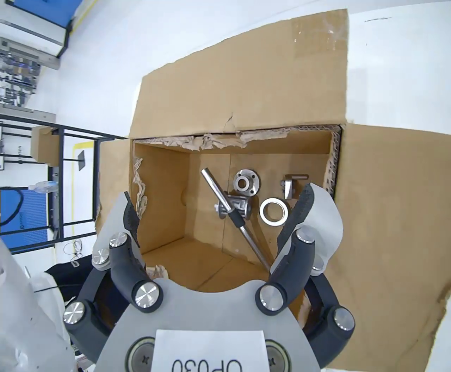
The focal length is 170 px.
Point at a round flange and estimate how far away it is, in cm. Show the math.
Location: (246, 181)
Edges: (246, 169), (246, 196)
Size in pixels = 196 − 169 = 27 px
True size ≈ 5.2 cm
Depth = focal length × true size / size in pixels = 170 × 5.2 / 27 = 32.7 cm
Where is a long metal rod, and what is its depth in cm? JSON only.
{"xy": [221, 195], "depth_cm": 30.3}
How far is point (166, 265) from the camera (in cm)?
30.6
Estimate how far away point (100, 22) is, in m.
2.262
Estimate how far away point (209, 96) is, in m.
0.205
